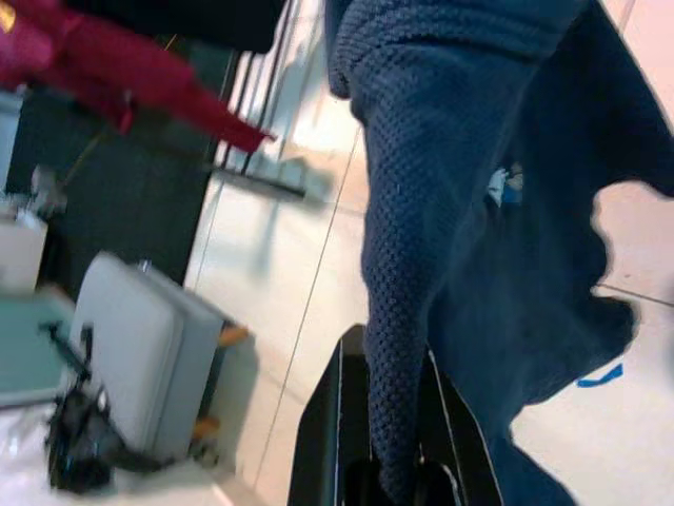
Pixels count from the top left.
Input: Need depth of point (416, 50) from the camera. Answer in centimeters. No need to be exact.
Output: 8 cm.
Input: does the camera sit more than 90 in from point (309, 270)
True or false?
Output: False.
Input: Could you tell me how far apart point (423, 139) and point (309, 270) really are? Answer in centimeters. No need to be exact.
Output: approx 111 cm
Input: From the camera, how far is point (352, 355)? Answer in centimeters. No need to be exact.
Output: Close to 8 cm.
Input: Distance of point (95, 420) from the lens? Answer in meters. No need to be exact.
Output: About 1.07 m.
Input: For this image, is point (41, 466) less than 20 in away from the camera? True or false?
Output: False.
